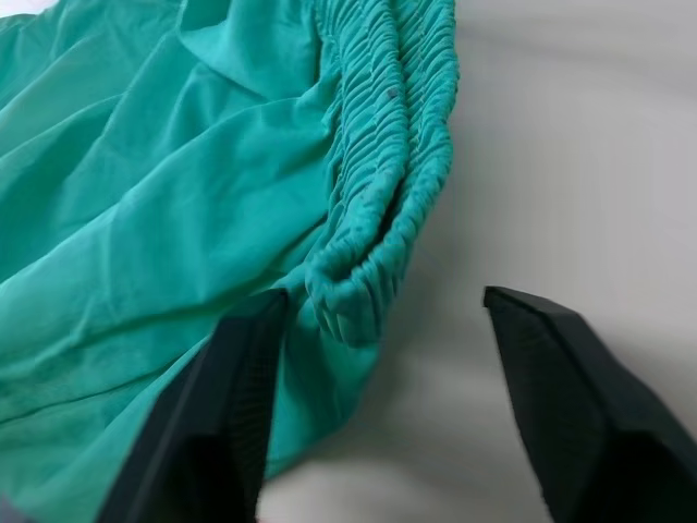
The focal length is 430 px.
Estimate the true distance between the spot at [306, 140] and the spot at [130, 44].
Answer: Straight line: 12.4 cm.
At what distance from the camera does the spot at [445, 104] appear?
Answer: About 9.4 cm.
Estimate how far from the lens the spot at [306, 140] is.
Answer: Roughly 13.1 cm from the viewpoint.
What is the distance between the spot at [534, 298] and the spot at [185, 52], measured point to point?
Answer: Best guess: 16.4 cm.
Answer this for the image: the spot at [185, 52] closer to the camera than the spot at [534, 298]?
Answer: no
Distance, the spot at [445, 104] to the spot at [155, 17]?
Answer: That's roughly 17.0 cm.
